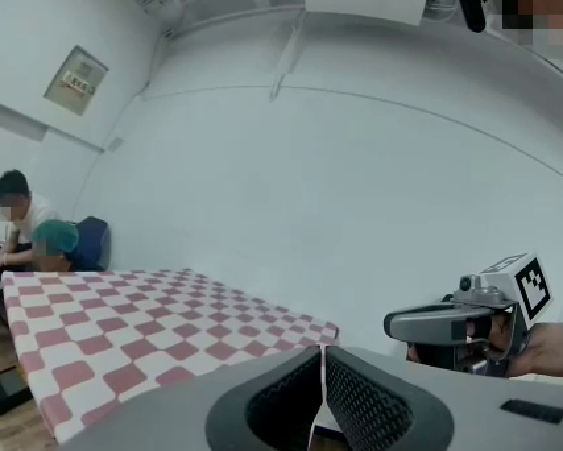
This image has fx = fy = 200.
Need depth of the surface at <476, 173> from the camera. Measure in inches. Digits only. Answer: 31.5
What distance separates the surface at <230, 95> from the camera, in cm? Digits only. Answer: 145.0
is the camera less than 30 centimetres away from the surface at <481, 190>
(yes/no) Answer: no
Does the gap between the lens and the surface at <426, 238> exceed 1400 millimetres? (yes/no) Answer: no
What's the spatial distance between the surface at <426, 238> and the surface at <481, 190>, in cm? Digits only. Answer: 47.2
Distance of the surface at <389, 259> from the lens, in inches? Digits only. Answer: 35.7
